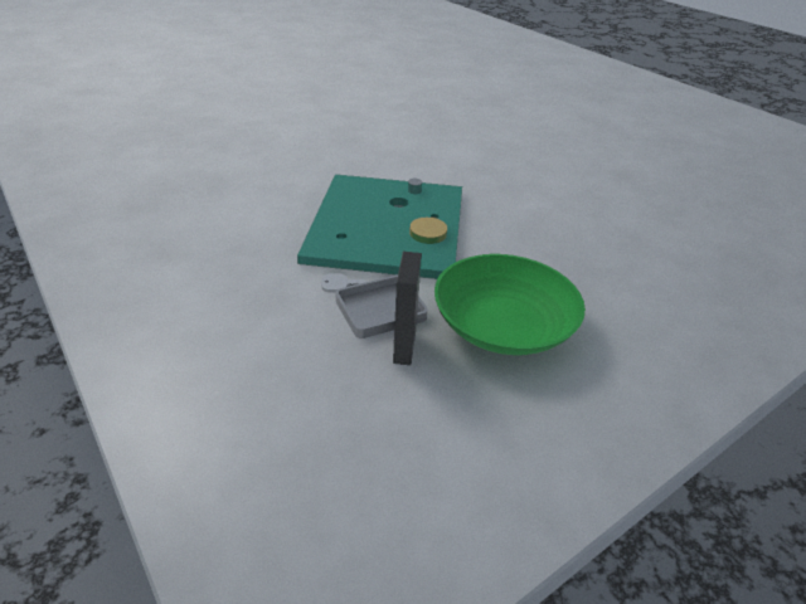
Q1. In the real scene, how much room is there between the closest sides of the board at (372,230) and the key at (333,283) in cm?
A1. 1.3

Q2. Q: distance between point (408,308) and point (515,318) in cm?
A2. 12.5

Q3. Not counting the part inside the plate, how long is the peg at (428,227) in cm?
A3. 0.8

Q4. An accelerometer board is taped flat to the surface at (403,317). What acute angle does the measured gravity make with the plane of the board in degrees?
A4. 0

